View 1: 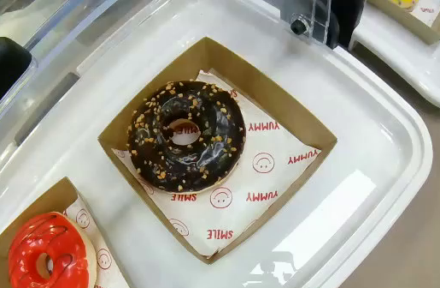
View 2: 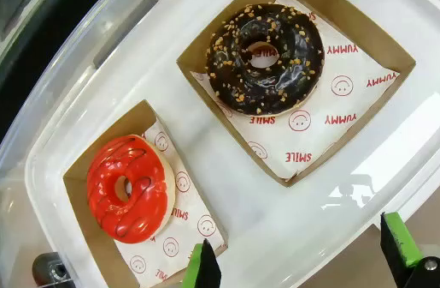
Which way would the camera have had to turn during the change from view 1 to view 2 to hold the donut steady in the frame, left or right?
right
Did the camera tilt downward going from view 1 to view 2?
yes
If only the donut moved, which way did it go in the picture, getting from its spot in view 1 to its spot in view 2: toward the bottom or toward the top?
toward the top
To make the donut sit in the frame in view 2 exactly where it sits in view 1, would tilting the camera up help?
yes
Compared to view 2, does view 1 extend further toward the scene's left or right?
right
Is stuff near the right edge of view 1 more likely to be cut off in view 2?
yes
